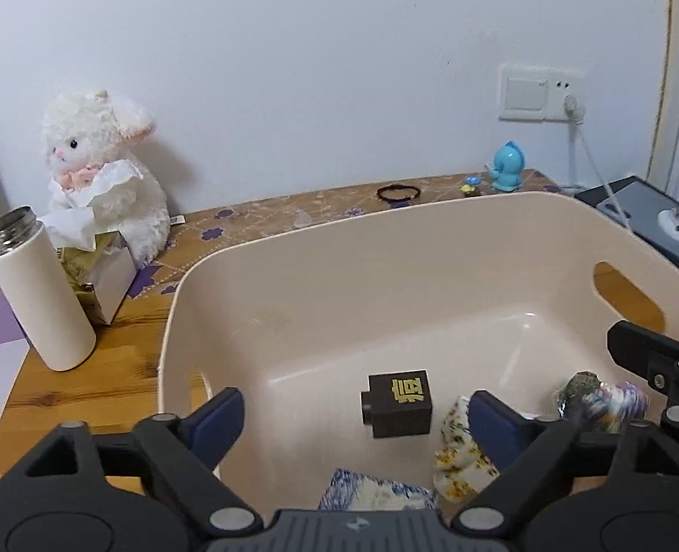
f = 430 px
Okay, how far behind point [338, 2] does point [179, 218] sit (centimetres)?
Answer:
10.8 centimetres
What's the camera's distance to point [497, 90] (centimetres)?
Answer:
57.0 centimetres
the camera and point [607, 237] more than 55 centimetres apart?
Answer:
no
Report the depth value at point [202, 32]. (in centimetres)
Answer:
45.7 centimetres
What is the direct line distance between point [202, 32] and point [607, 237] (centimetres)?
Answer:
50.3 centimetres
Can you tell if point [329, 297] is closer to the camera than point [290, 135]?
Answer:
yes
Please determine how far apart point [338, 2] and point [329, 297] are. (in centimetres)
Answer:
40.3 centimetres
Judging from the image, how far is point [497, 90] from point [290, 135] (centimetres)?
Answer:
31.7 centimetres
